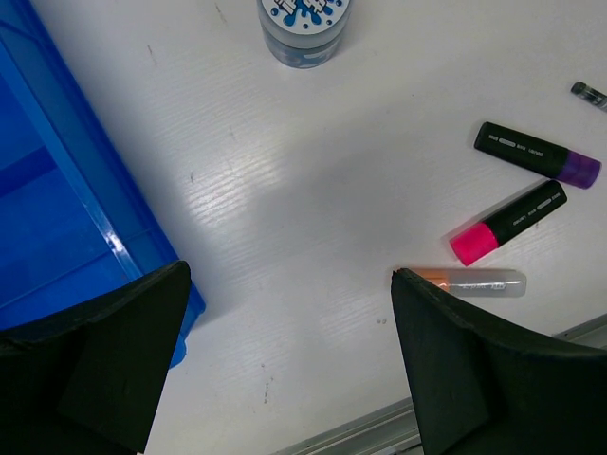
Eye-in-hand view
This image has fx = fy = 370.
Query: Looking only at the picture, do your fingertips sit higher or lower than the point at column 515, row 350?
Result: Higher.
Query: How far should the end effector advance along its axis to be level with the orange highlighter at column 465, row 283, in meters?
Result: Roughly 0.090m.
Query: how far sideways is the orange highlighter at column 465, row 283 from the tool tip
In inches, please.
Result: Right: 5.8in.
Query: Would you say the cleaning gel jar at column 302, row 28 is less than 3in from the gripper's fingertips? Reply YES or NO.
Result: NO.
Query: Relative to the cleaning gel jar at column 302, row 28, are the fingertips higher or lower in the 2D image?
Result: Lower.
